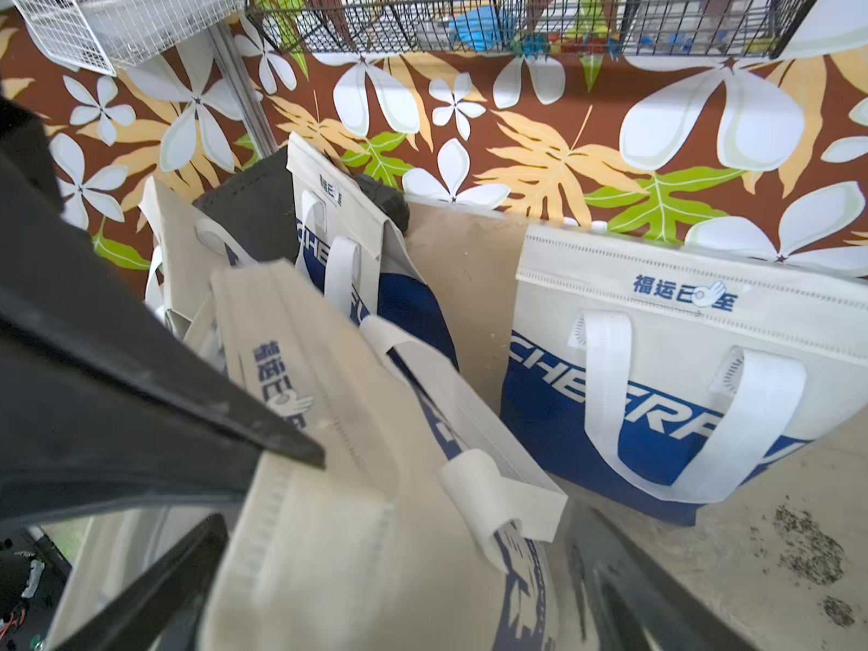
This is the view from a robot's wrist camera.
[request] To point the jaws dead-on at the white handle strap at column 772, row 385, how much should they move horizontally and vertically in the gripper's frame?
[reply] Right: 7.8 inches / down: 1.0 inches.
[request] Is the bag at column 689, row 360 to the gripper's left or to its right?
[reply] Right.
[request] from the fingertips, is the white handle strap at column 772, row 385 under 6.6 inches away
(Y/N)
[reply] N.
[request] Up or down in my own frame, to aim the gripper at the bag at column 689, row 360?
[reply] Down.
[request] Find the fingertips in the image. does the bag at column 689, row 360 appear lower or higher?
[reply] Higher.
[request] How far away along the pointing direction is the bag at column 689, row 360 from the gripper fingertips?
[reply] Approx. 5.1 inches.
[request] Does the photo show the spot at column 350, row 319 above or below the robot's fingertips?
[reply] Above.
